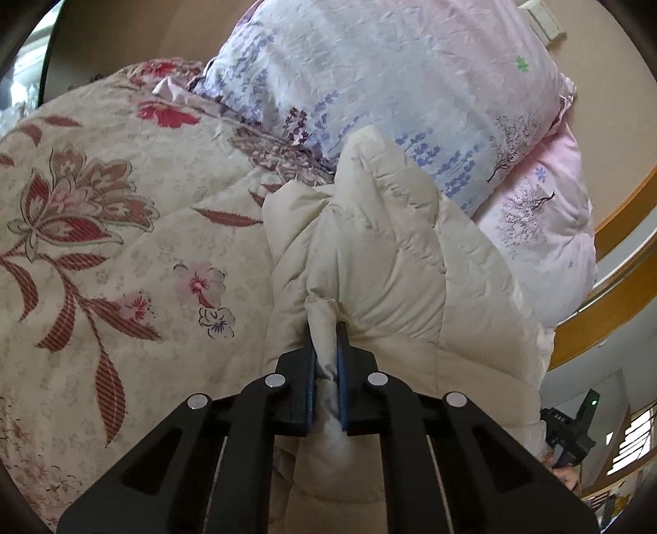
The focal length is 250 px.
What depth would a depth sensor at the camera report for the spot at (251, 302), in inches? Format: JSON
Answer:
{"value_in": 5.3}
Can you tell how far the spot at (209, 75) is from the camera, in inches? Format: JSON
Answer:
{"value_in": 7.4}
How far back from the lens is the spot at (221, 277), in inches? Format: JSON
Answer:
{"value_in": 5.1}
